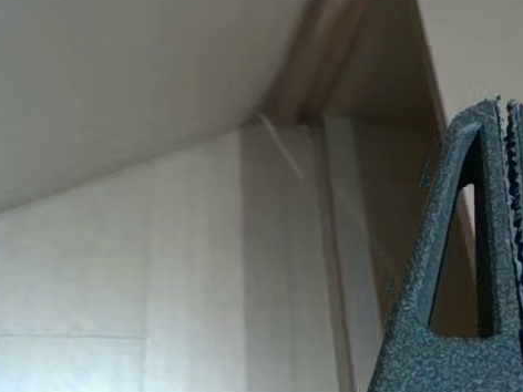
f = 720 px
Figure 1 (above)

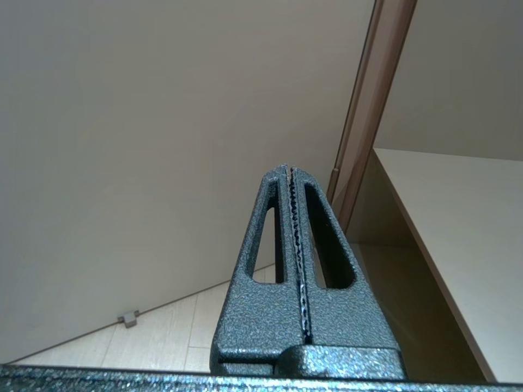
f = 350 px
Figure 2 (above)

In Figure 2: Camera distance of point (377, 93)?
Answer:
804 millimeters
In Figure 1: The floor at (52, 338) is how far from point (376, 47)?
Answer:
540 millimeters
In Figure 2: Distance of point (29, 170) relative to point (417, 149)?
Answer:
832 millimeters
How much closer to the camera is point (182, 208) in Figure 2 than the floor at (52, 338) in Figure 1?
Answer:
143 millimeters
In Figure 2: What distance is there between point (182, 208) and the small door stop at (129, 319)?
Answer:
330 millimeters
